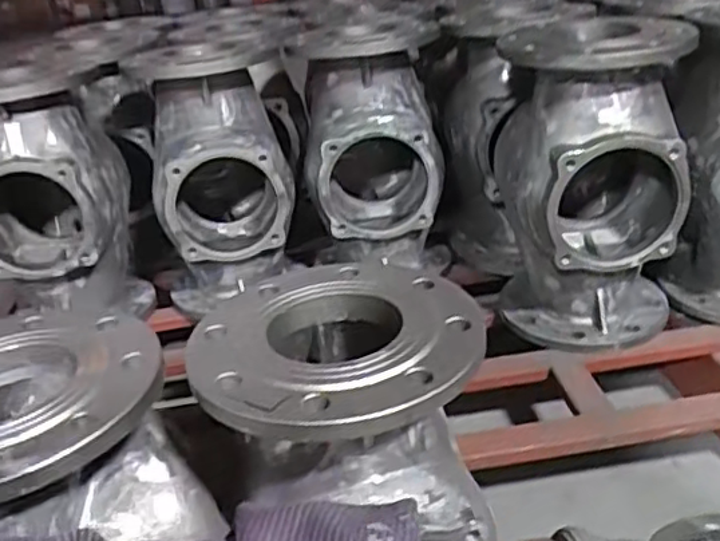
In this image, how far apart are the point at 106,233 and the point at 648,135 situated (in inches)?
27.35

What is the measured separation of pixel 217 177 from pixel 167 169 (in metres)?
0.168

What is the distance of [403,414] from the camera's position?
45.6 cm

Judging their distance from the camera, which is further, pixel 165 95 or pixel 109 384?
pixel 165 95

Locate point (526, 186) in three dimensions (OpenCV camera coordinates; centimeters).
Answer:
(19.0, -9.5, 84.7)

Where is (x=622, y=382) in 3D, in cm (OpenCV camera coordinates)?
(36.9, 15.7, 104.0)

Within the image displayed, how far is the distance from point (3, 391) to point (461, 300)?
0.360 meters

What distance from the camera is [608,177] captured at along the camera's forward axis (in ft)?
3.317

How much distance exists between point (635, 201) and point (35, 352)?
70.6 centimetres

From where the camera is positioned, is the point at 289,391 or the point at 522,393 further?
the point at 522,393

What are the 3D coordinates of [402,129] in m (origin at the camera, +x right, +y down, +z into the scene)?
(0.057, -0.189, 0.996)

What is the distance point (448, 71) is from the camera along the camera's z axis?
1.310 meters

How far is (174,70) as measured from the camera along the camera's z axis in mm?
982

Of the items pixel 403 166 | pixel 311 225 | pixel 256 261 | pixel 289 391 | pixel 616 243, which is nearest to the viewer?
pixel 289 391

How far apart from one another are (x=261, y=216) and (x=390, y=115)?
258 millimetres

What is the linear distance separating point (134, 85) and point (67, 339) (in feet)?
2.221

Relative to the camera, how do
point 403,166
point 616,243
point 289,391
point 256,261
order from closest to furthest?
point 289,391, point 616,243, point 256,261, point 403,166

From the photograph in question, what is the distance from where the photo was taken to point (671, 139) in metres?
0.788

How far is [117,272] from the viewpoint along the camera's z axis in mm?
1121

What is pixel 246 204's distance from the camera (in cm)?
121.5

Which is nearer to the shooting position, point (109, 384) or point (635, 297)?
point (109, 384)

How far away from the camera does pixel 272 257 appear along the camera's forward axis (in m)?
1.073

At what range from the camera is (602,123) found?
0.788m
